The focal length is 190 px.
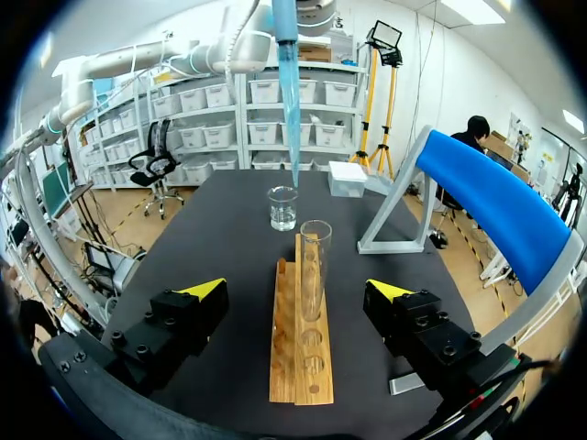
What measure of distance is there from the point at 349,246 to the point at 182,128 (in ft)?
7.128

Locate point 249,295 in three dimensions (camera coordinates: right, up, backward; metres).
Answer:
(-0.079, -0.137, -0.297)

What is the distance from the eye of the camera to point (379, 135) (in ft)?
6.837

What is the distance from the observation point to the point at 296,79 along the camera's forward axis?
0.071m

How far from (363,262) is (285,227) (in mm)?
186

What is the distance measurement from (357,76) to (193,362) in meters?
2.435

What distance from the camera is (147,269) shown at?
31.0cm

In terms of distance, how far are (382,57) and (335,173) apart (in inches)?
74.74

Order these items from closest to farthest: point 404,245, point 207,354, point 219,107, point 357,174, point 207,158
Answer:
point 207,354
point 404,245
point 357,174
point 219,107
point 207,158

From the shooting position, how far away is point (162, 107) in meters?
1.478

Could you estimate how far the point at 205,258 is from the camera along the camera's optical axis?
14.09 inches

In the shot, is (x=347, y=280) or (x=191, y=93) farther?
(x=191, y=93)

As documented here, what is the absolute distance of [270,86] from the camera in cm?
146.1

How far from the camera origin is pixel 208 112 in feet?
5.172

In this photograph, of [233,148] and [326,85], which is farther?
[233,148]

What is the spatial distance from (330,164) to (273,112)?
171.4cm

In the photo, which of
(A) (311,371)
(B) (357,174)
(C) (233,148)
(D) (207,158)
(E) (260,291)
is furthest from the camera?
(D) (207,158)

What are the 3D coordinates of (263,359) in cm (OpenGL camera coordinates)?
(-4.6, -20.1, -20.8)

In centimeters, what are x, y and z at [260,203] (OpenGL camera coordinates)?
(-10.4, 3.0, -53.4)

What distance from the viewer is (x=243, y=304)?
0.282 metres

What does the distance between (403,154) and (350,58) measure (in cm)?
140.1

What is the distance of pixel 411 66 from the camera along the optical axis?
154.1 cm

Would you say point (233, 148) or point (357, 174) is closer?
point (357, 174)
